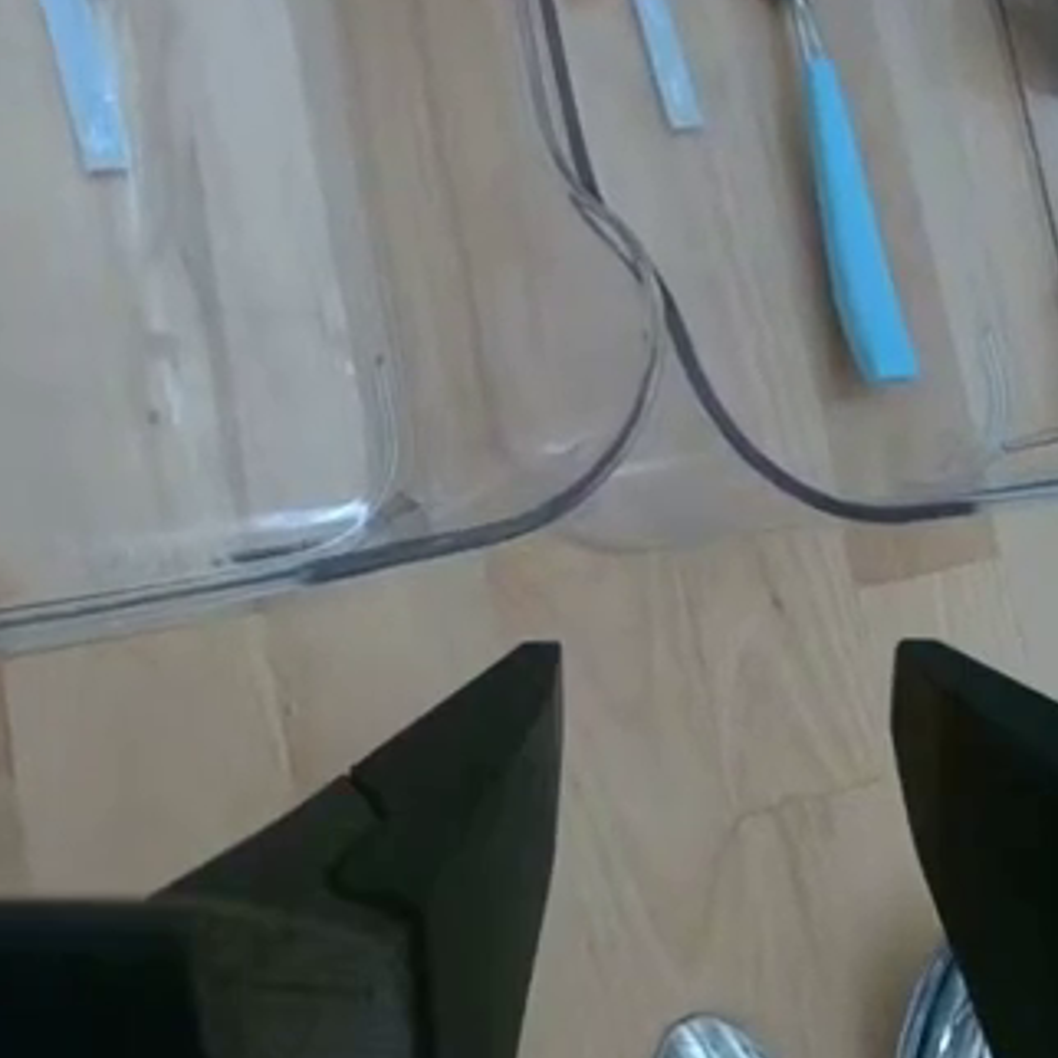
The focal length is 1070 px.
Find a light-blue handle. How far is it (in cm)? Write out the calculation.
Pixel: (862, 280)
Edges: (805, 69), (890, 383)
Size in pixels = sqrt((890 - 805)^2 + (383 - 69)^2) = 325 px
Physical size: about 8.9 cm
Depth = focal length * physical size / size in pixels = 1070 * 8.9 / 325 = 29.3 cm
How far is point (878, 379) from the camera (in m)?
0.276
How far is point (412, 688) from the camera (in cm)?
21.8
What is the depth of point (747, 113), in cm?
27.6
